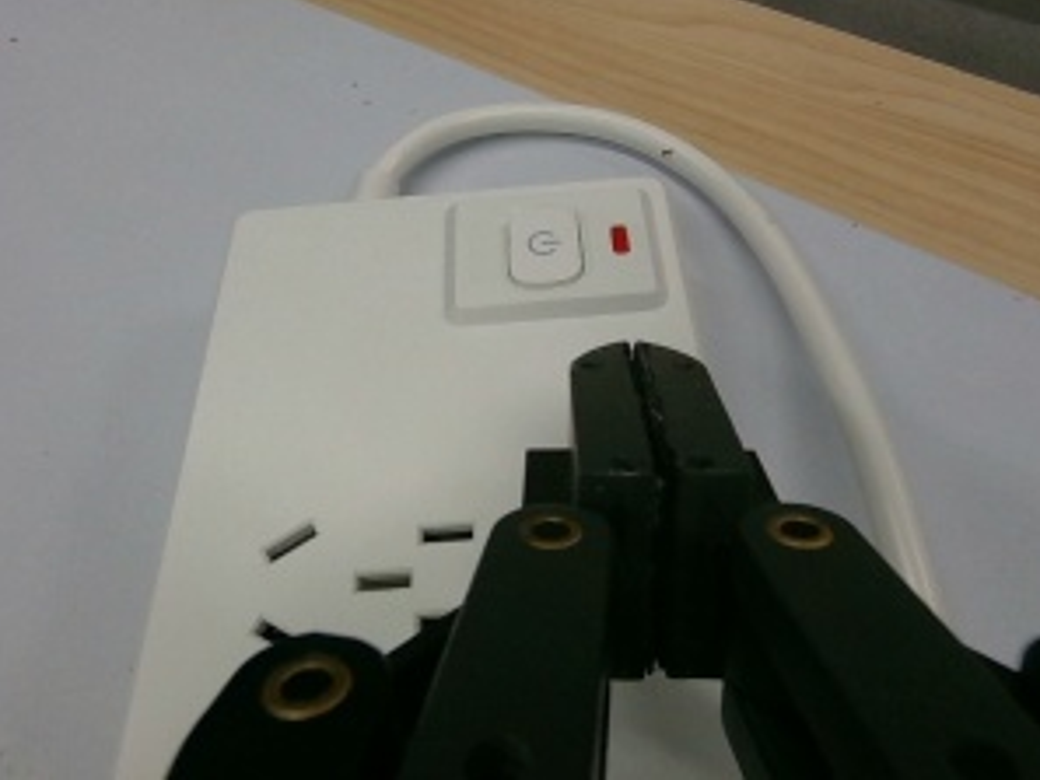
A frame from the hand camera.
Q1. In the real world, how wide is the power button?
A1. Somewhere near 1.3 centimetres.

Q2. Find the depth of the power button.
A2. 13.8 centimetres, roughly.

